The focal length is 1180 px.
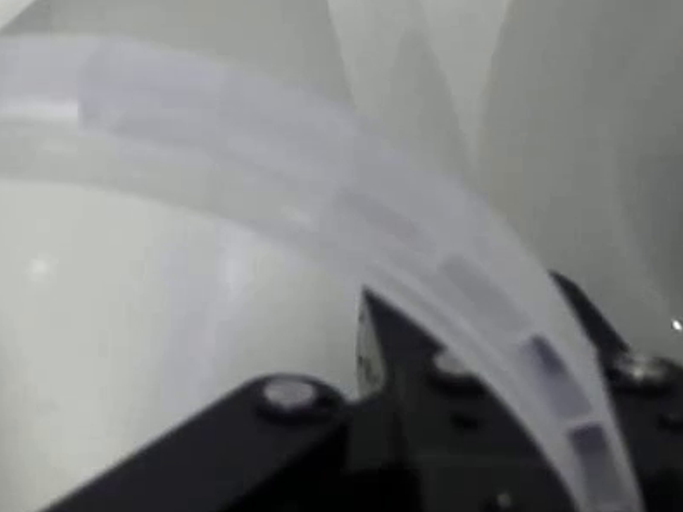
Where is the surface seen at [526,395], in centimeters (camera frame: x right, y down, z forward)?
(1.9, 1.5, 12.8)

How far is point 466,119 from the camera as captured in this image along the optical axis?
1.144 feet

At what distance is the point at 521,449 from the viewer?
4.78 inches

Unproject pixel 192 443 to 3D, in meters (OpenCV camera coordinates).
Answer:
(-0.015, 0.019, 0.117)

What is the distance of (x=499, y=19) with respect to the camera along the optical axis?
341 millimetres

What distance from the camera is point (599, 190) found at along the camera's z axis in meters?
0.347

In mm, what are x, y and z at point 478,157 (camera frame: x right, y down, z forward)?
(37, -28, 334)

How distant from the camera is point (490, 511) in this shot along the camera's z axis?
0.103m

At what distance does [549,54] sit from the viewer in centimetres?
32.9

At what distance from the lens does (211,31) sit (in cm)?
33.1

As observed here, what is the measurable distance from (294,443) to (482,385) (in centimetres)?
2.6

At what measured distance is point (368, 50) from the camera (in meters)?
0.339

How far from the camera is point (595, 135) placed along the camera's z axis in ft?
1.121
